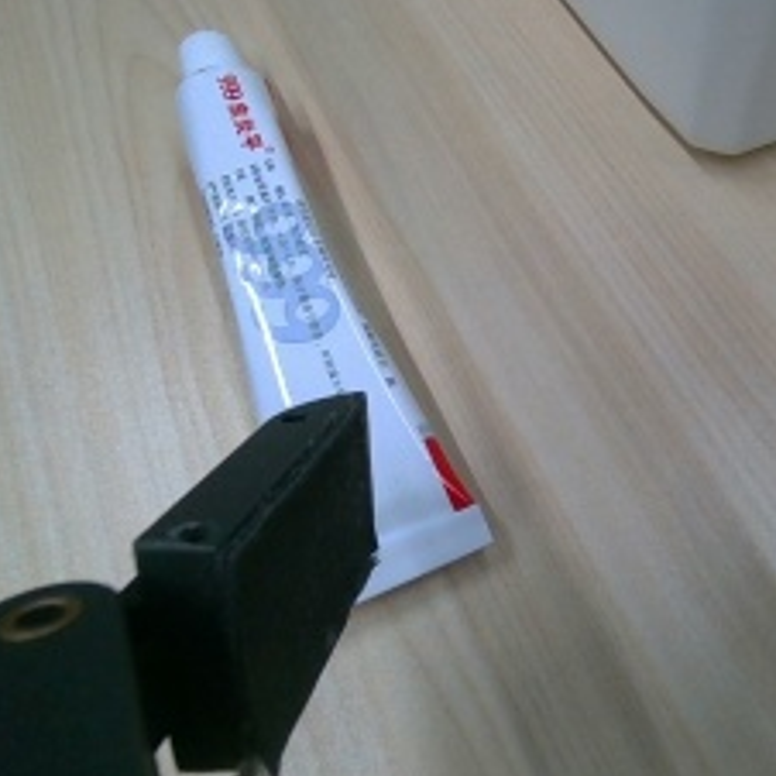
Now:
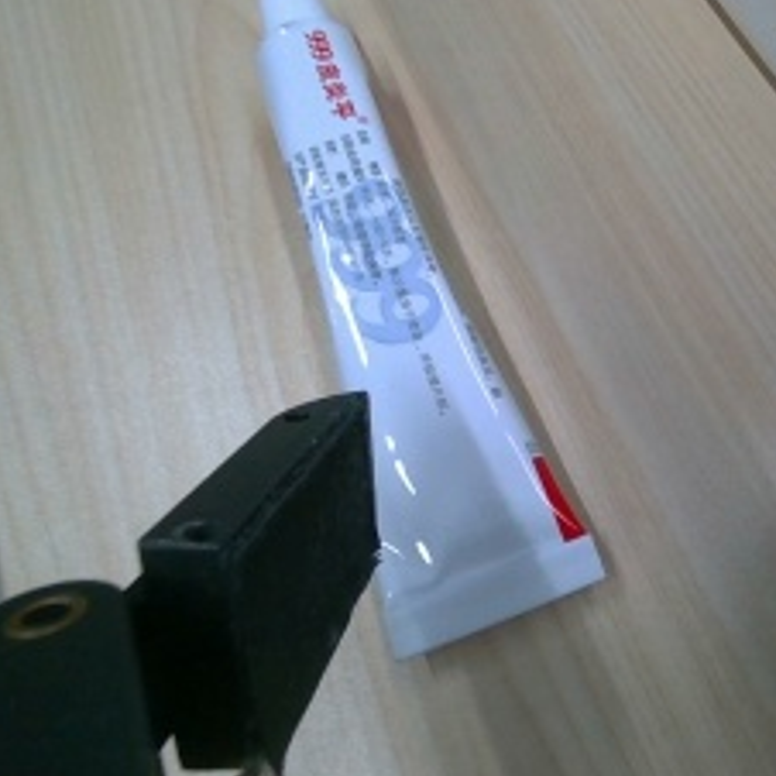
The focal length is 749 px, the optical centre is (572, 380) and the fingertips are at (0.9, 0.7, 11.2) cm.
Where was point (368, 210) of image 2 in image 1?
[273, 228]
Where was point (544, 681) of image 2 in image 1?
[440, 640]
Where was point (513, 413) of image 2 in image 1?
[407, 399]
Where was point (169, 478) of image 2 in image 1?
[96, 481]
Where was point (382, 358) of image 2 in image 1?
[287, 356]
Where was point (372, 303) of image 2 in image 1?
[277, 309]
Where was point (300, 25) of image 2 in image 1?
[214, 70]
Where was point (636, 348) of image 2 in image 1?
[525, 340]
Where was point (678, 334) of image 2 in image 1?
[563, 327]
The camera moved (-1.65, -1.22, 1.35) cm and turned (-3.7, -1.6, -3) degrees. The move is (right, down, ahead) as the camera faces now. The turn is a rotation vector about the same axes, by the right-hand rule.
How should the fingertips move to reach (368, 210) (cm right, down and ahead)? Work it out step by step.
Same point in image 1: (273, 228)
Lens distortion: small
With the camera's turn undone = (273, 228) rotated by (3.7, 1.6, 3) degrees = (302, 164)
Shift in x = 302 - 368 = -66 px
Pixels from centre = 302 - 572 = -270 px
Depth = (focal length * move right - pixels from centre * move ahead) / shift = (749 * (-1.65) - (-270) * 1.35) / (-66) = (-1235.85 - (-364.5)) / (-66) = -871.35 / (-66) = 13.2 cm
Right of the camera = (x - centre x) * depth / focal length = (368 - 572) * 13.2 / 749 = -3.6 cm
Down from the camera = (y - centre y) * depth / focal length = (210 - 380) * 13.2 / 749 = -3.0 cm
Offset = (right, down, depth) - fingertips = (-3.6, -3.0, 13.2) - (0.9, 0.7, 11.2) = (-4.5, -3.7, 2.0) cm
Between the fingers? no
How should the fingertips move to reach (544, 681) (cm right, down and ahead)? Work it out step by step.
Same point in image 1: (440, 640)
Lens distortion: small
With the camera's turn undone = (440, 640) rotated by (3.7, 1.6, 3) degrees = (452, 579)
Shift in y = 579 - 681 = -102 px
Pixels from centre = 579 - 380 = 199 px
Depth = (focal length * move down - pixels from centre * move ahead) / shift = (749 * (-1.22) - 199 * 1.35) / (-102) = (-913.78 - 268.65) / (-102) = -1182.43 / (-102) = 11.6 cm
Right of the camera = (x - centre x) * depth / focal length = (544 - 572) * 11.6 / 749 = -0.4 cm
Down from the camera = (y - centre y) * depth / focal length = (681 - 380) * 11.6 / 749 = 4.7 cm
Offset = (right, down, depth) - fingertips = (-0.4, 4.7, 11.6) - (0.9, 0.7, 11.2) = (-1.3, 4.0, 0.4) cm
Between the fingers? no
